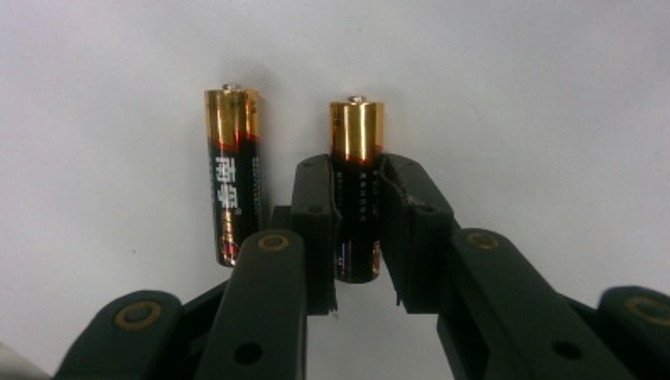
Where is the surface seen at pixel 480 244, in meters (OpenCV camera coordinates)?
(0.028, 0.010, 0.070)

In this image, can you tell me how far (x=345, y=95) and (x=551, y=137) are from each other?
0.06m

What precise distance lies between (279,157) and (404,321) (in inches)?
2.59

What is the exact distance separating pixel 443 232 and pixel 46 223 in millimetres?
128

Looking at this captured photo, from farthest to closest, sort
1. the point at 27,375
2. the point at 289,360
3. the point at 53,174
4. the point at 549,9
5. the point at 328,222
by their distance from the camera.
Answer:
1. the point at 27,375
2. the point at 53,174
3. the point at 549,9
4. the point at 328,222
5. the point at 289,360

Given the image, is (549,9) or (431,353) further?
(431,353)

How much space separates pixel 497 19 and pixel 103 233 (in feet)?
0.44

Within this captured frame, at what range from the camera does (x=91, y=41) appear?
103 mm

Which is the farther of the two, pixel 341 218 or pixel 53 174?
pixel 53 174

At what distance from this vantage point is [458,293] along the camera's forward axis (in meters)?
0.07

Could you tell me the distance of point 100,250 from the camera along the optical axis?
0.399ft

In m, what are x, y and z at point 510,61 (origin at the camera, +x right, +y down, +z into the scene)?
(0.046, -0.034, 0.097)

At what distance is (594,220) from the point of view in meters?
0.10

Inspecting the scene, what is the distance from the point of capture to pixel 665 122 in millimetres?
97

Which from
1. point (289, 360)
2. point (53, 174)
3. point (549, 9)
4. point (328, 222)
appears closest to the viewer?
point (289, 360)

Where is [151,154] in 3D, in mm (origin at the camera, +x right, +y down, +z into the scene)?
(-56, -11, 111)

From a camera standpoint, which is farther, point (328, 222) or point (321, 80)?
point (321, 80)

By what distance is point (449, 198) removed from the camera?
107 millimetres

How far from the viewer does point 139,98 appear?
0.11 meters

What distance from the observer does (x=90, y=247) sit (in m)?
0.12

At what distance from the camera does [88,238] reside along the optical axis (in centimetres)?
12.1

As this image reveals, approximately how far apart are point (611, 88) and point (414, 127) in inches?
2.01

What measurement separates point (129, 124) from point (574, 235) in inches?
5.34
